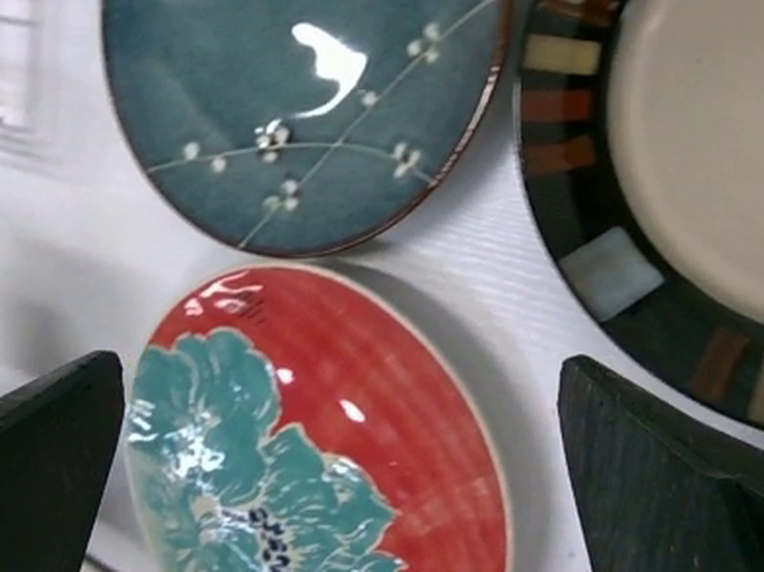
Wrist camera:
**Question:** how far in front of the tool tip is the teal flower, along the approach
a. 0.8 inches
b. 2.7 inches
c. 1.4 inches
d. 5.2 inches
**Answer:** b

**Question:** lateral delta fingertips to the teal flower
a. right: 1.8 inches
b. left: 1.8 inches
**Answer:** b

